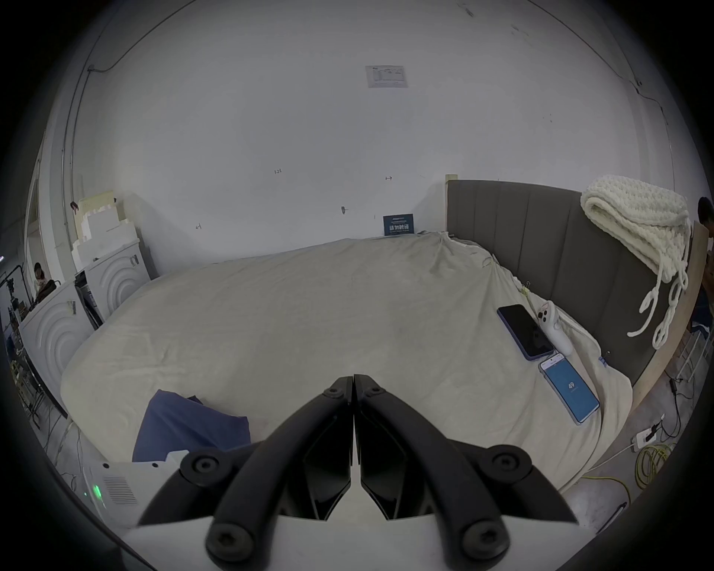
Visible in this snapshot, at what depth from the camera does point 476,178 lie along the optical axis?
1063mm

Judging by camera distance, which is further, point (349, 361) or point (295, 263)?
point (295, 263)

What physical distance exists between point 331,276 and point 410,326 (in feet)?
1.245

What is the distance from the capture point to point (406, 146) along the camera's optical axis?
3.246 ft

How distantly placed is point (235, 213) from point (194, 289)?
55.9 centimetres

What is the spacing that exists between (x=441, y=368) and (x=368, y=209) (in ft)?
3.288

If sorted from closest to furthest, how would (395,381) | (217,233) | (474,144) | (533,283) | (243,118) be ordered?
1. (395,381)
2. (533,283)
3. (243,118)
4. (474,144)
5. (217,233)

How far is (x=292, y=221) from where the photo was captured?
1.161 meters

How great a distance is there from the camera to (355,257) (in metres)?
0.893

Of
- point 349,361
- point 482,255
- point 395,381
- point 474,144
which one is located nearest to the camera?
point 395,381

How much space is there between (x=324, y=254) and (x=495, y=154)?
123.5 centimetres

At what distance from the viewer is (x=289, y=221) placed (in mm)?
1160

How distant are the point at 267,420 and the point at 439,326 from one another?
1.268 feet

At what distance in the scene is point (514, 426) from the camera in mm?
213

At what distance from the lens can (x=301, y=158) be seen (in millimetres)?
1005

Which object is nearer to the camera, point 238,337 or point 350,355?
point 350,355

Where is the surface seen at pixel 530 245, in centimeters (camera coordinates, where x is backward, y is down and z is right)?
(-45.9, -11.4, 48.9)

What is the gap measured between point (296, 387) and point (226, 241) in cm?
121.6

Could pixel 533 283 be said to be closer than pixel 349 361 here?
No

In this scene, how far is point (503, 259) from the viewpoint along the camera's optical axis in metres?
0.603

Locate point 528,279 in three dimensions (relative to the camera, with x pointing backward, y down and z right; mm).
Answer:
(-482, -20, 493)

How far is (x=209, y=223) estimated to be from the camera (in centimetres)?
112.5

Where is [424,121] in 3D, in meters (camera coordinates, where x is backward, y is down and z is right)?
(-0.918, -0.926, 0.375)
